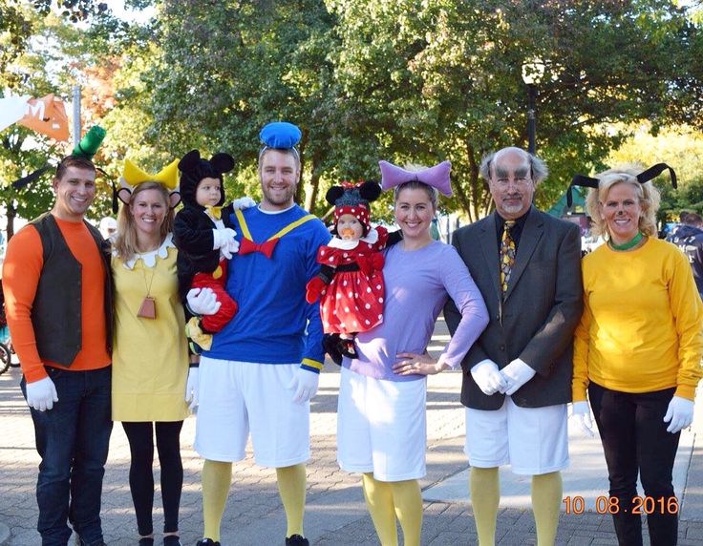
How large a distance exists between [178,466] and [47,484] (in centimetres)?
65

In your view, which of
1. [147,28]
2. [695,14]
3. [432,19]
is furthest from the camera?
[147,28]

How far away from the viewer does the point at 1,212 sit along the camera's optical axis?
35875mm

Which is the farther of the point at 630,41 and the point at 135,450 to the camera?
the point at 630,41

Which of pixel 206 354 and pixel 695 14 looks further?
pixel 695 14

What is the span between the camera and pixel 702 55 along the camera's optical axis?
1838 centimetres

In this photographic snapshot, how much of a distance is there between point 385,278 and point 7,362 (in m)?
9.59

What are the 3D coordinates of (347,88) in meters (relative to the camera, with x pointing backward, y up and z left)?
(-17.11, 3.71, 0.09)

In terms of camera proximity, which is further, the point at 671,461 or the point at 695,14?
the point at 695,14

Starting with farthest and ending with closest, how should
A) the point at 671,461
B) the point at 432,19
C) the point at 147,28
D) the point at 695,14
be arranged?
the point at 147,28 > the point at 432,19 > the point at 695,14 > the point at 671,461

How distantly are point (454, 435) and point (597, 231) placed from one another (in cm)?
362

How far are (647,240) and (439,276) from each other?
3.17ft

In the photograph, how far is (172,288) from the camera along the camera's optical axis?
4359 mm

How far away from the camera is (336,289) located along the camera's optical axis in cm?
405

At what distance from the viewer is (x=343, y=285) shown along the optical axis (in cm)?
402

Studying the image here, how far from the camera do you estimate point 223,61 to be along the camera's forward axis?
58.3 ft

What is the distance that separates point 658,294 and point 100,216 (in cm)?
3220

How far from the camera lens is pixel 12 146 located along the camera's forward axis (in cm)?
3484

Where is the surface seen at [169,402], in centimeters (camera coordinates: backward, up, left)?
(-431, -65, 92)

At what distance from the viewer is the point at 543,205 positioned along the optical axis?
2817 centimetres

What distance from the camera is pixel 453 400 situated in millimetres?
9180

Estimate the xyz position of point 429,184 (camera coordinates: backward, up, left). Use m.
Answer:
(-4.07, 0.42, -0.37)

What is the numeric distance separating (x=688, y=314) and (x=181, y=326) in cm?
246
